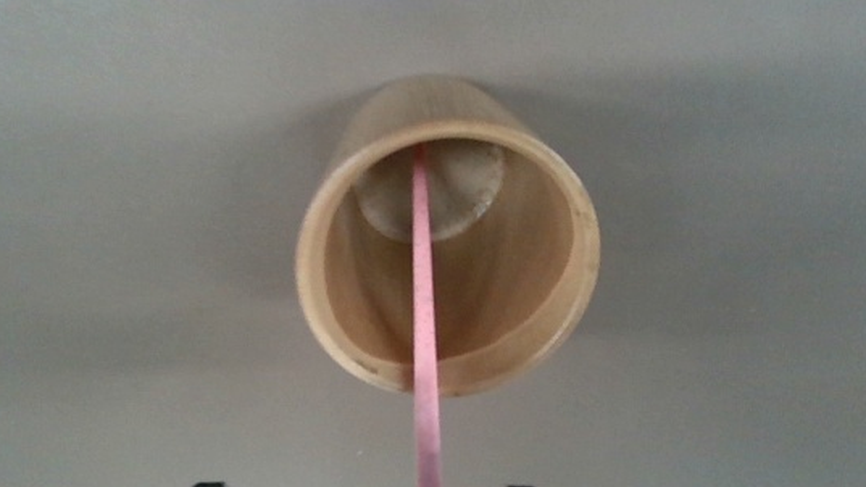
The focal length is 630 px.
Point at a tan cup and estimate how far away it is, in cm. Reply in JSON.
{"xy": [513, 218], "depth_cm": 24.7}
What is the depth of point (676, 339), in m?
0.33
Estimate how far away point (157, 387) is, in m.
0.33
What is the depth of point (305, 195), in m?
0.29
